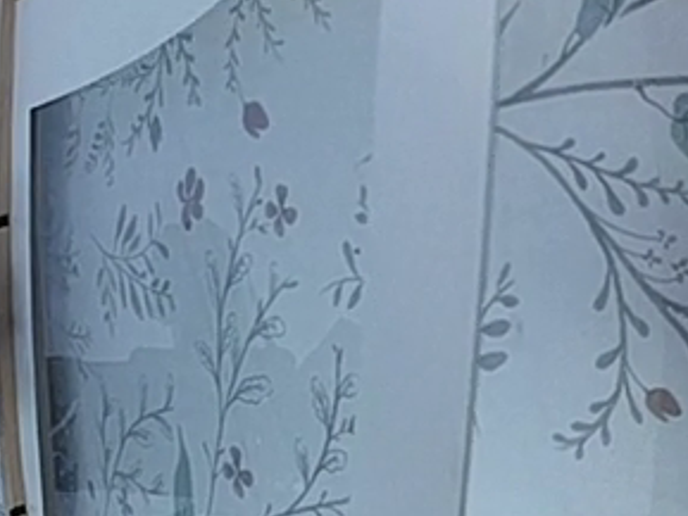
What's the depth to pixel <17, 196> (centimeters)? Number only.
30.8
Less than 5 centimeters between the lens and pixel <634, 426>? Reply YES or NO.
NO
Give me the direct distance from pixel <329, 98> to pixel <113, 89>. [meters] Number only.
0.125
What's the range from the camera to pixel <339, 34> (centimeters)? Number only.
17.8
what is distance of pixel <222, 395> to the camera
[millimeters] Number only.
223
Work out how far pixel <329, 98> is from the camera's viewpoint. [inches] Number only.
7.1
